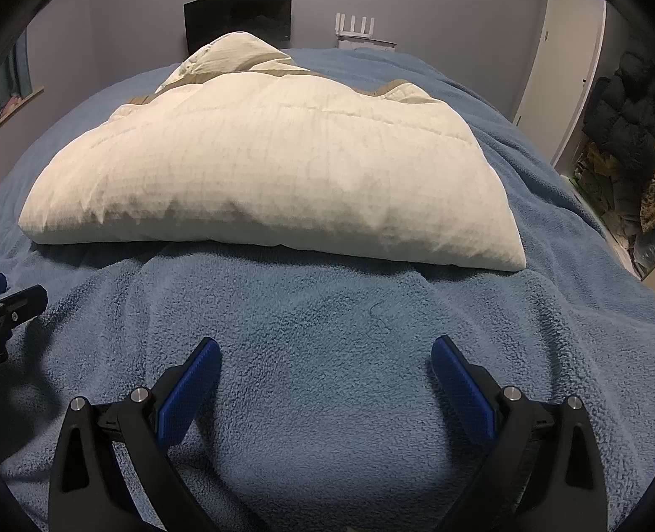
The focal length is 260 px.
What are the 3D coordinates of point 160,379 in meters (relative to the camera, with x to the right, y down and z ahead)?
(-0.057, 0.039, 0.069)

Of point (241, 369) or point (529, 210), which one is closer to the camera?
point (241, 369)

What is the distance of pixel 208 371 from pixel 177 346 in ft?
0.113

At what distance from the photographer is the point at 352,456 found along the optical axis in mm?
89

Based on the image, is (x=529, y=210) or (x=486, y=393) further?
(x=529, y=210)

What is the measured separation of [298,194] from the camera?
5.27 inches

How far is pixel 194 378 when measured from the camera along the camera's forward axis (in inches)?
3.15

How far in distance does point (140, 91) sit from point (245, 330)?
794 mm

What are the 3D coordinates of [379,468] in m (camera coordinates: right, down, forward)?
(0.022, 0.086, 0.085)

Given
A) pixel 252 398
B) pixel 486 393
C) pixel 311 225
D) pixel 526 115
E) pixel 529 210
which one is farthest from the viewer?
pixel 526 115

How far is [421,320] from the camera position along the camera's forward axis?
13.3 cm

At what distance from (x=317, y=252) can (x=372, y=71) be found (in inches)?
22.96

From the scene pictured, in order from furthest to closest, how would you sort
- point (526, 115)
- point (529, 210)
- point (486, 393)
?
point (526, 115) > point (529, 210) > point (486, 393)

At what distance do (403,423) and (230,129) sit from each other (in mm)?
182

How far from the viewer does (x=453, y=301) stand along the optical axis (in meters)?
0.152

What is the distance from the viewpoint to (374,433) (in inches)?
3.79

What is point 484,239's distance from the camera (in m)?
0.156

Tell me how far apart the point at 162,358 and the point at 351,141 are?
0.159 meters

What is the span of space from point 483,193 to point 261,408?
193 millimetres

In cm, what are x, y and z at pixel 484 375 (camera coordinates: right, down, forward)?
(5.8, 4.1, 7.8)

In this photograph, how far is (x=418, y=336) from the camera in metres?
0.127

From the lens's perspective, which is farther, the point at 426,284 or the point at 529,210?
the point at 529,210

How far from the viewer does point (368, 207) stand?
0.138 meters
